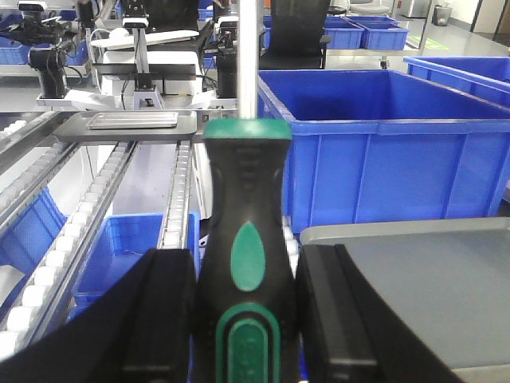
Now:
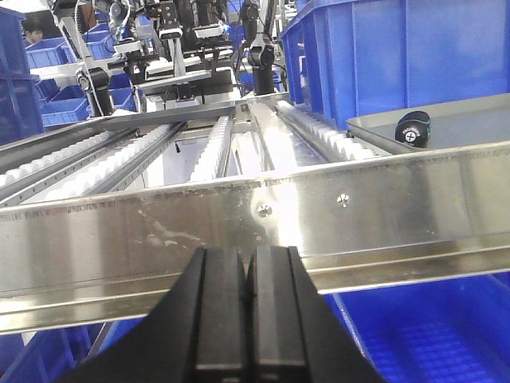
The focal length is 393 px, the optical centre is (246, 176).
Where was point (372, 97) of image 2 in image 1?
[326, 210]
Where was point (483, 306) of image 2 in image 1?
hidden
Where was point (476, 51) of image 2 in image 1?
[422, 182]
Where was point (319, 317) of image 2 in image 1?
on the gripper
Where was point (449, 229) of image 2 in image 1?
out of view
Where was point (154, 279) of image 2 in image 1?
out of view
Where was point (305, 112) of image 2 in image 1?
hidden
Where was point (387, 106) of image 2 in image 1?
[338, 218]
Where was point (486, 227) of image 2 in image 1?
out of view
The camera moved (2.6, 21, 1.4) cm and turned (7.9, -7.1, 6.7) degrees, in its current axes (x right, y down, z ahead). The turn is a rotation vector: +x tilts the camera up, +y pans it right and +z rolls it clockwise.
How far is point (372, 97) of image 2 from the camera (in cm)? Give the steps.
Match in image 1: (326, 210)
Lens distortion: small
Corrected for the turn = (326, 210) rotated by (-7.9, 7.1, -6.7) degrees = (387, 255)
Shift in y = 255 - 97 = 158 px
Pixels from centre = 255 - 176 = 79 px
Depth = (focal length · move down - pixels from centre · move ahead) / shift = (393 · 21 - 79 · 1.4) / 158 = (8253 - 110.6) / 158 = 8142.4 / 158 = 51.5 cm
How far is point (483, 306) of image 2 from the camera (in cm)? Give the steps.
Match in image 1: hidden, so can't triangulate
Depth by eye ≈ 85.8 cm
